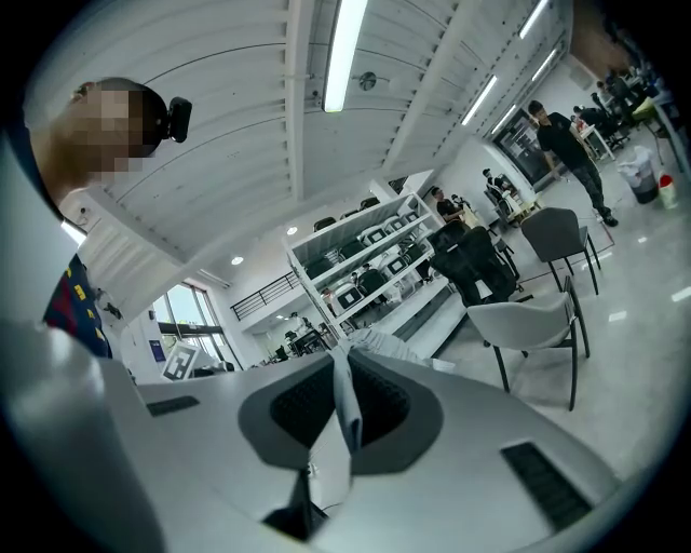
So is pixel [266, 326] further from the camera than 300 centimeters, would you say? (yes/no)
Yes
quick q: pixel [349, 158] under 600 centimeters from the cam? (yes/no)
Yes
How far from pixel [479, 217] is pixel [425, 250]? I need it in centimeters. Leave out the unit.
426
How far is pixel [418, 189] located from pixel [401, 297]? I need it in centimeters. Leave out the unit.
423
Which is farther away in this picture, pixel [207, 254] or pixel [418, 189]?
pixel [418, 189]
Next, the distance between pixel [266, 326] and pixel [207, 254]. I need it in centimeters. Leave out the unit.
607
